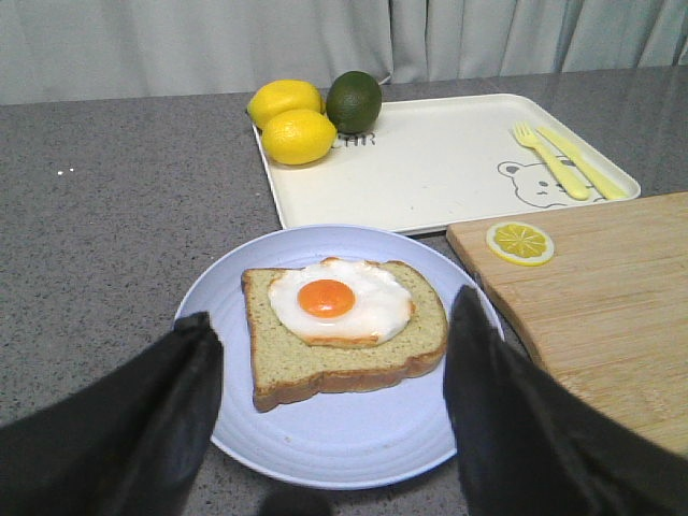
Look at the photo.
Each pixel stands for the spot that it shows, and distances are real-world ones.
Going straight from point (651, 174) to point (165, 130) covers 0.57m.
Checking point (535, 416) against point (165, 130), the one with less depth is point (535, 416).
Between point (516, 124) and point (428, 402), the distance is 0.44m.
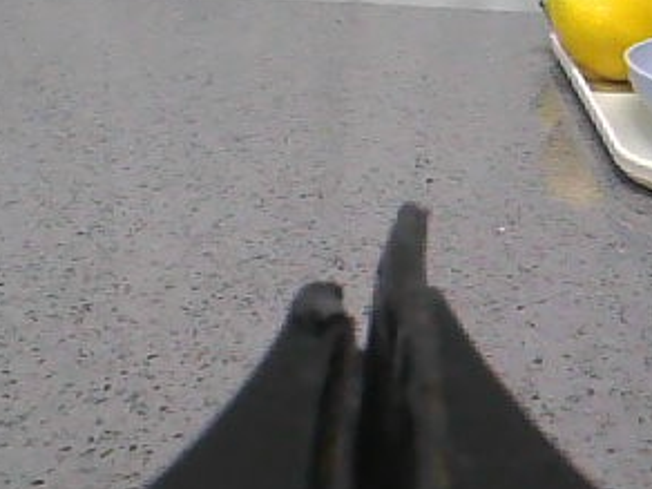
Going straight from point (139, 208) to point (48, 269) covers 0.06m.
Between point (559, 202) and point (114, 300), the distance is 0.19m.
